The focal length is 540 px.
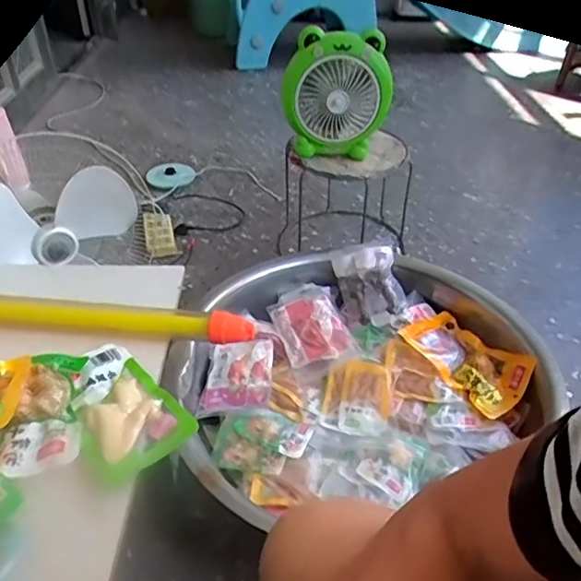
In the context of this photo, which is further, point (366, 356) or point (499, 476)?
point (366, 356)

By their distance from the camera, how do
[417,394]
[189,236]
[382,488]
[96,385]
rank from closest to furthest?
1. [96,385]
2. [382,488]
3. [417,394]
4. [189,236]

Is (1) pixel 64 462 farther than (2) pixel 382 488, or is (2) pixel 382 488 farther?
(2) pixel 382 488

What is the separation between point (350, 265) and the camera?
112.1 cm

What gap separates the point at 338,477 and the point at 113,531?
0.497 meters

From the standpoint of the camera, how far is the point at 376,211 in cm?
155.5

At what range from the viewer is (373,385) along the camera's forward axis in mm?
943

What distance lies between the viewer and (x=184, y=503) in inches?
34.12

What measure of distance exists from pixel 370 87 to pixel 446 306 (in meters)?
0.519

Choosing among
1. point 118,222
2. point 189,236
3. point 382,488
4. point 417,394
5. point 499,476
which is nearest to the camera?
point 499,476

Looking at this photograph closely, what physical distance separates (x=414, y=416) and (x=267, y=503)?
29.6 cm

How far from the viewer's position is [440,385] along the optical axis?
3.135ft

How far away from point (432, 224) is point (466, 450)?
0.830m

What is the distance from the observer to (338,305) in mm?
1141

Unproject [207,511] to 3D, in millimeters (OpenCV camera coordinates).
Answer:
(-132, 354, 859)

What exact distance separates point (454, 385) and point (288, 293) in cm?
39.0

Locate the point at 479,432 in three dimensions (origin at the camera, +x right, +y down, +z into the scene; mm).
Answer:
(314, 236, 893)

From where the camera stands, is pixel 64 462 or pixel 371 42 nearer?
pixel 64 462

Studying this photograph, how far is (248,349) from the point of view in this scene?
1009 millimetres

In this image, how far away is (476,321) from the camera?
1.115 meters

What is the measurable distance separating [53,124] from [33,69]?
0.286 meters

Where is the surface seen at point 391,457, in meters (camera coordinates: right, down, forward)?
(0.156, 0.259, 0.829)

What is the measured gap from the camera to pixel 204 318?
50.8cm
